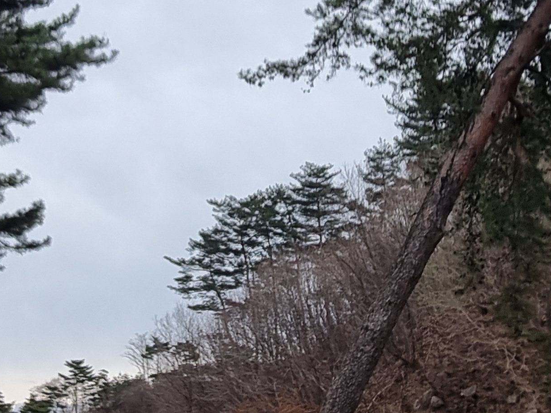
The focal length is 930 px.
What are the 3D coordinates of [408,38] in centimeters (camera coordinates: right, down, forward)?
(188, -241, 1330)

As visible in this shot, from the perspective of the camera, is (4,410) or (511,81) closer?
(511,81)

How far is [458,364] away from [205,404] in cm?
2215

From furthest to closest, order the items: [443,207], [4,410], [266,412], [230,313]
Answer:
1. [4,410]
2. [230,313]
3. [266,412]
4. [443,207]

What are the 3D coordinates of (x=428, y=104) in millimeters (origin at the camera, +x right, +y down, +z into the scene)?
(2110, -1443, 13091)

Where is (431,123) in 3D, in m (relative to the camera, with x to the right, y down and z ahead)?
(2.21, -1.20, 13.45)

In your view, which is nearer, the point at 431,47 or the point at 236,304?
the point at 431,47

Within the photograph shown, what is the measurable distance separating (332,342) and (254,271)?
58.3 feet

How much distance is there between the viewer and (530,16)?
1268cm

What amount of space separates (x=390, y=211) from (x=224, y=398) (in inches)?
616

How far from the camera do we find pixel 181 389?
1993 inches

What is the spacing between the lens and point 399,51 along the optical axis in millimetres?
13258

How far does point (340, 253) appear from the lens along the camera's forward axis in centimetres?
3696

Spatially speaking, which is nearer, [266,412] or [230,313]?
[266,412]

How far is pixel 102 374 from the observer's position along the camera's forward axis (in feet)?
242

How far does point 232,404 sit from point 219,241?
14385mm

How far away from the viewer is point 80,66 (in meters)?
18.0

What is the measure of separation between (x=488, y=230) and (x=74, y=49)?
871cm

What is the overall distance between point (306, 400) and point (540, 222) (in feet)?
75.8

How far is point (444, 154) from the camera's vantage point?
13.7 meters

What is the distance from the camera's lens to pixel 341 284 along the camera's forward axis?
36.5 metres

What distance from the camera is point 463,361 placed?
29386 millimetres

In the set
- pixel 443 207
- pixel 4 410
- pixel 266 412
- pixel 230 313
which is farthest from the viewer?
pixel 4 410
